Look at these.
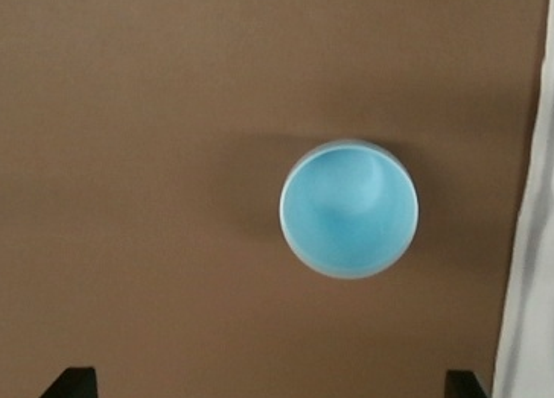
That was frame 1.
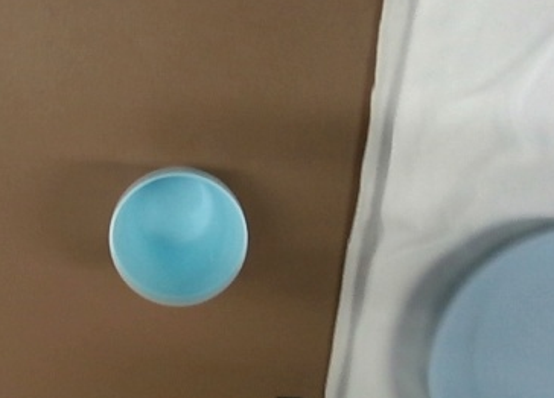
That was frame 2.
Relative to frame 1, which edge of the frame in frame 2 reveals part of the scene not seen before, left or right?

Right.

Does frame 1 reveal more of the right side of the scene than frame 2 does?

No.

